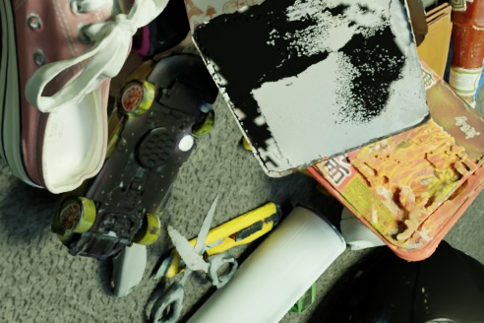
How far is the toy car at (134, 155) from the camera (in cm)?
60.0
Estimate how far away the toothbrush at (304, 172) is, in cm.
86.6
